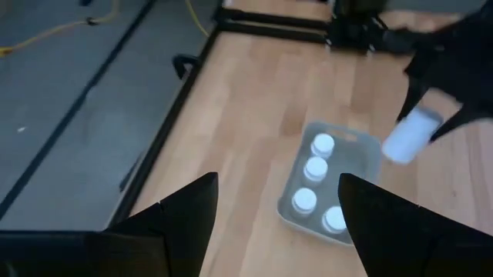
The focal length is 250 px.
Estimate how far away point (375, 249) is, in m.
0.08
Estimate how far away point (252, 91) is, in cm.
62.7
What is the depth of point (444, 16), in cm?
69.8
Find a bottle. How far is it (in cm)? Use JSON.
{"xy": [303, 200], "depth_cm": 41.2}
